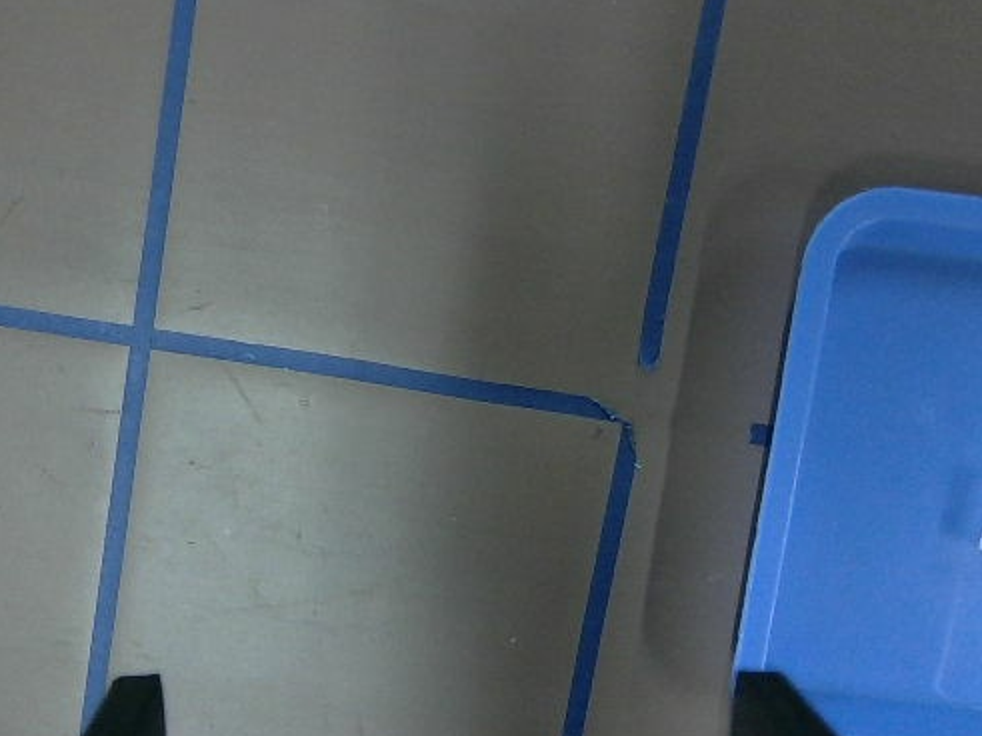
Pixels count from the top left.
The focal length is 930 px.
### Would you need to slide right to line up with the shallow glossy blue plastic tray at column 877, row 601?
yes

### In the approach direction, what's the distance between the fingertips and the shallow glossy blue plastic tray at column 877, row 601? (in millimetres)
Still 281 mm.

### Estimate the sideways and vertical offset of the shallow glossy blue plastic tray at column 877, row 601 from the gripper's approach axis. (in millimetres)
You'd move 229 mm right and 96 mm down.

